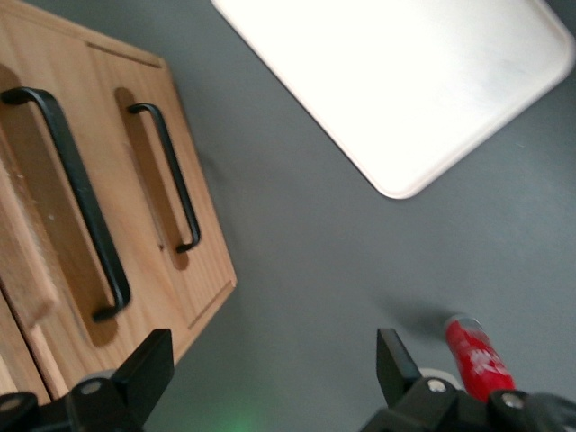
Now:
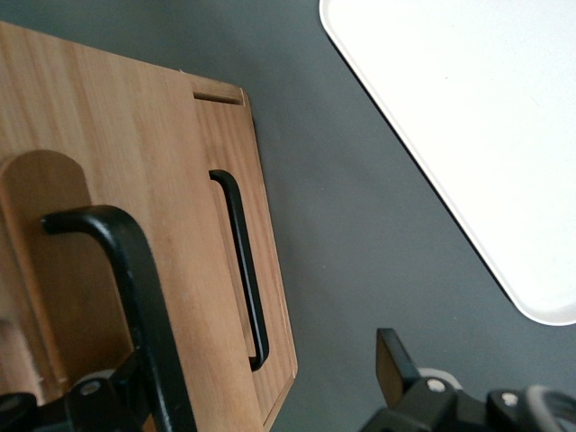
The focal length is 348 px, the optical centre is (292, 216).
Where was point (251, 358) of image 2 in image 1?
[189, 243]
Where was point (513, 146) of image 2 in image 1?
[355, 76]
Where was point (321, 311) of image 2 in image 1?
[247, 227]
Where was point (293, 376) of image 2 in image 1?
[233, 284]
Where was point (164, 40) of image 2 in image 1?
[93, 25]
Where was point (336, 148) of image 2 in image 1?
[238, 96]
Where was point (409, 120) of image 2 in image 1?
[285, 67]
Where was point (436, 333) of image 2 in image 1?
[332, 225]
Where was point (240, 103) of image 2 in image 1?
[161, 68]
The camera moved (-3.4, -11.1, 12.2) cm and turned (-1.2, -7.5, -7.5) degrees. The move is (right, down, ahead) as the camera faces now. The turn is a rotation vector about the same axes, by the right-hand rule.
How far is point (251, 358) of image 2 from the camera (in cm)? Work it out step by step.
Same point in image 1: (189, 243)
Lens distortion: small
With the camera's turn undone = (189, 243) rotated by (1.2, 7.5, 7.5) degrees = (235, 225)
Disparity in y = 225 - 358 = -133 px
Pixels from centre = 225 - 216 = 9 px
Depth = (focal length · move down - pixels from centre · move ahead) / disparity = (348 · (-11.1) - 9 · 12.2) / (-133) = (-3862.8 - 109.8) / (-133) = -3972.6 / (-133) = 29.9 cm
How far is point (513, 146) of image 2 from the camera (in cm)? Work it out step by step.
Same point in image 1: (355, 76)
Lens distortion: small
With the camera's turn undone = (355, 76) rotated by (1.2, 7.5, 7.5) degrees = (423, 75)
Disparity in x = 423 - 513 = -90 px
Pixels from centre = 423 - 292 = 131 px
Depth = (focal length · move right - pixels from centre · move ahead) / disparity = (348 · (-3.4) - 131 · 12.2) / (-90) = (-1183.2 - 1598.2) / (-90) = -2781.4 / (-90) = 30.9 cm
